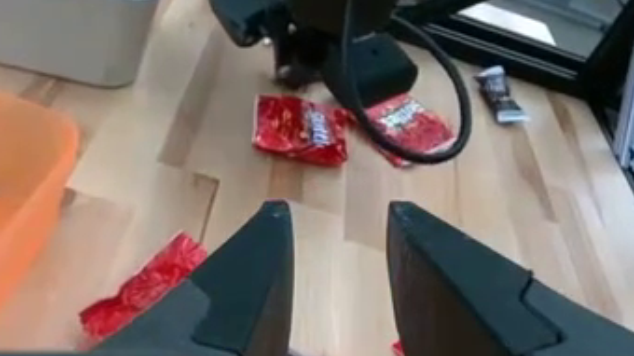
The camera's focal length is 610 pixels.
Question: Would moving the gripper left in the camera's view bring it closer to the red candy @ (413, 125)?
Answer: No

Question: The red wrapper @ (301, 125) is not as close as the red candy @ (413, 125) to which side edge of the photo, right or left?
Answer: Right

